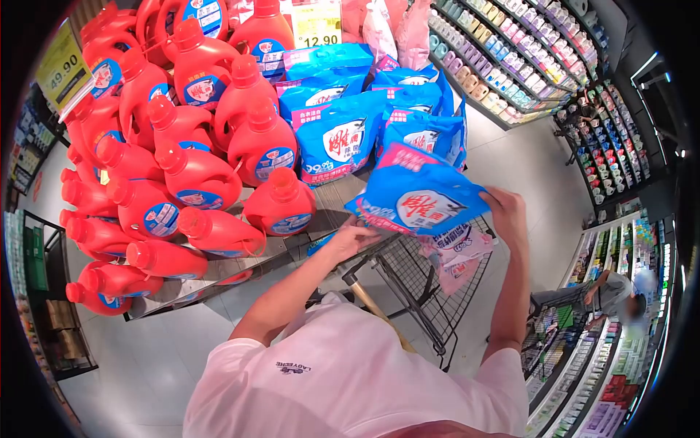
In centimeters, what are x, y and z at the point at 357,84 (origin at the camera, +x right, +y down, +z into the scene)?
(1.9, -40.0, 60.7)

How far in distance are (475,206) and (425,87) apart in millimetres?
466

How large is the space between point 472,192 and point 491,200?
42mm

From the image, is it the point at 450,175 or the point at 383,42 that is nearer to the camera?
the point at 450,175

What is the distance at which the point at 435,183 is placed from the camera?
39.0 centimetres

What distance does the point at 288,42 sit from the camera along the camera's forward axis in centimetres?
42.4

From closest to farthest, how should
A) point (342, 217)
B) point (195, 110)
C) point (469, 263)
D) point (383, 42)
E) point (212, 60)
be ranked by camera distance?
point (212, 60), point (195, 110), point (383, 42), point (342, 217), point (469, 263)

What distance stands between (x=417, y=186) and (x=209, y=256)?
61.0 cm

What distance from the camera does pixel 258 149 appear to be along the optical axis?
1.480 feet

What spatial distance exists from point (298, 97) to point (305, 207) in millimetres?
302

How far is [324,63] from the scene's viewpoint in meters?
0.512

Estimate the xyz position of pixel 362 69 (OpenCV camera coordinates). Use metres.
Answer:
(0.033, -0.432, 0.566)

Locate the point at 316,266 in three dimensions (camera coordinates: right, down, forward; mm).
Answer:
(-75, 109, 466)

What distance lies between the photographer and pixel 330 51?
1.646 feet

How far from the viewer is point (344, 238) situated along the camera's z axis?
52.7cm

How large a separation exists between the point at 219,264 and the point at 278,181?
40.5cm

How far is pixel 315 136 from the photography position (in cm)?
53.7

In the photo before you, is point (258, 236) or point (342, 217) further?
point (342, 217)

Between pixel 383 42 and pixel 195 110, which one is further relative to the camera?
pixel 383 42

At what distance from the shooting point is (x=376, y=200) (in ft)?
1.552

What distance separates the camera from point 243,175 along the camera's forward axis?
576 millimetres

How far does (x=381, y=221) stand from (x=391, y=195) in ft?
0.372

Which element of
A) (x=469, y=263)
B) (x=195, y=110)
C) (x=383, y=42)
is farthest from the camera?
(x=469, y=263)
